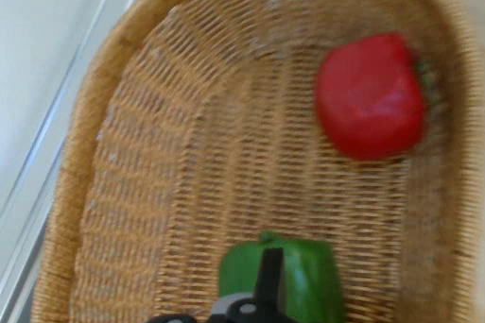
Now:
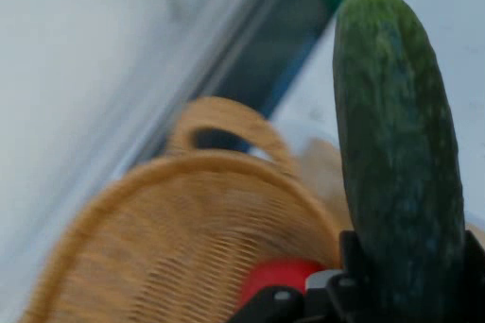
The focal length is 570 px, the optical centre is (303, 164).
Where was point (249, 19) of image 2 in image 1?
out of view
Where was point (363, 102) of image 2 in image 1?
out of view
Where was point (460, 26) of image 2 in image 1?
out of view
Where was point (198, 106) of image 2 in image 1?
out of view
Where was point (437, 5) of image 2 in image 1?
out of view
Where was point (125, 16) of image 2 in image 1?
out of view
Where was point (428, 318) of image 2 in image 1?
out of view
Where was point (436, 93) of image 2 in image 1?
out of view
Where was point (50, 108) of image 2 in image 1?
out of view
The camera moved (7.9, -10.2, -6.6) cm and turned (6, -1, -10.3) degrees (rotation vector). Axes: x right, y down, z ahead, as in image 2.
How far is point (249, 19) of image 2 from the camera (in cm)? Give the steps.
Match in image 1: out of view, so can't triangulate
Estimated depth ≈ 65.0 cm
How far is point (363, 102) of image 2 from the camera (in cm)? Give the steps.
Match in image 1: out of view, so can't triangulate
Estimated depth ≈ 15.6 cm
